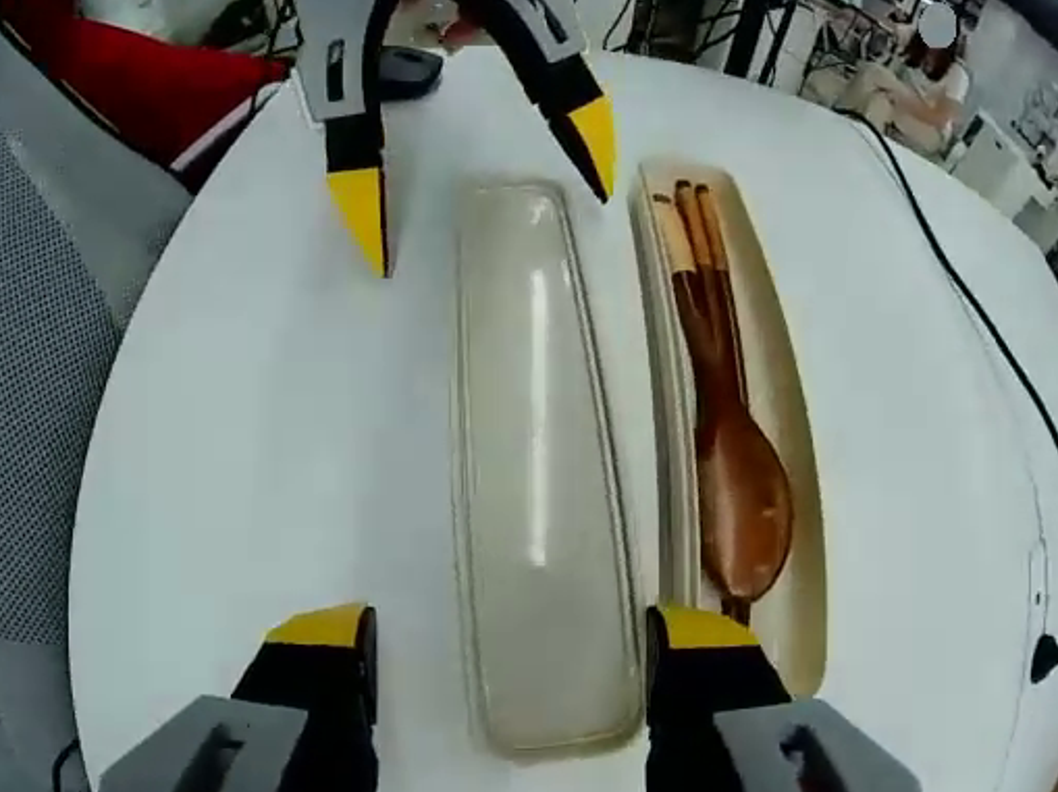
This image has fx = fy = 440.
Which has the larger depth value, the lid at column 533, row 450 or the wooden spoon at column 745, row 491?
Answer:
The lid.
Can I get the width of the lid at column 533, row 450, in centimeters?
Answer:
About 5.2 centimeters.
